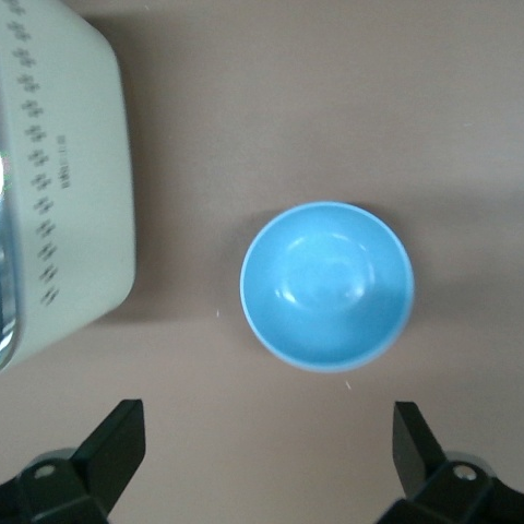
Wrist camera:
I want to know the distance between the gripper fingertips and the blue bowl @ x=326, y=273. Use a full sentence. The straight-line distance between the gripper tips and the blue bowl @ x=326, y=273 is 8.3 in.
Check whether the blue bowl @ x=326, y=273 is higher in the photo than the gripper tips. Yes.
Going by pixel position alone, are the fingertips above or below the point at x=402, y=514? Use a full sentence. The fingertips appear above the point at x=402, y=514 in the 2D image.
